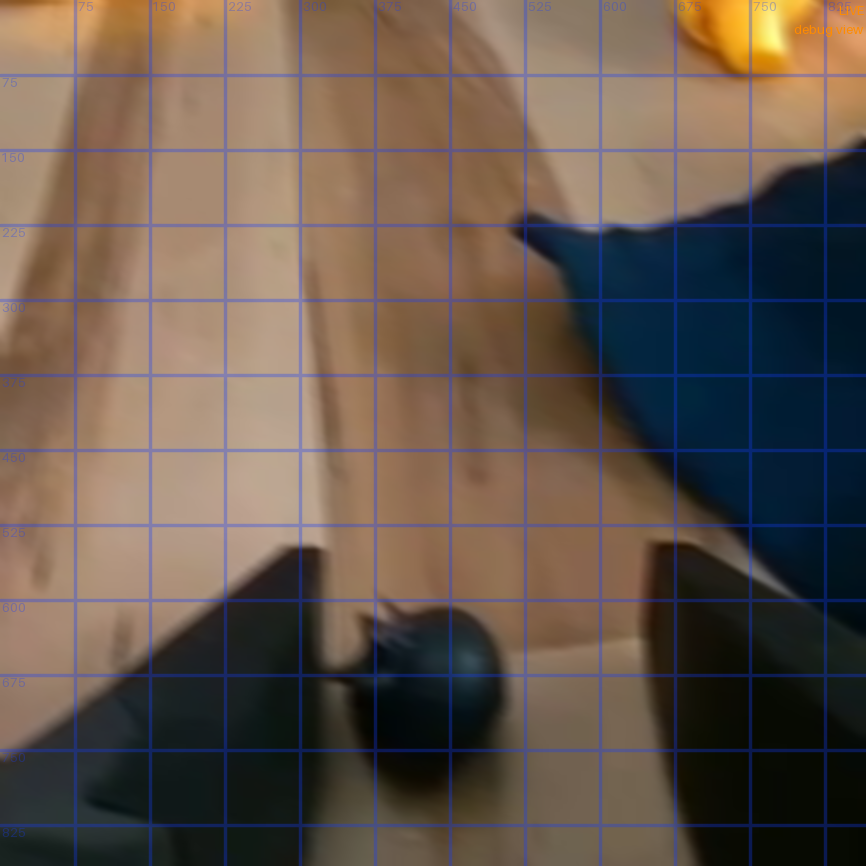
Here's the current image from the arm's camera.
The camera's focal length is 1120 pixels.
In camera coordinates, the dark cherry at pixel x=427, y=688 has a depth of 3.9 inches.
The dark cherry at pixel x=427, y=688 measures 0.6 inches across.
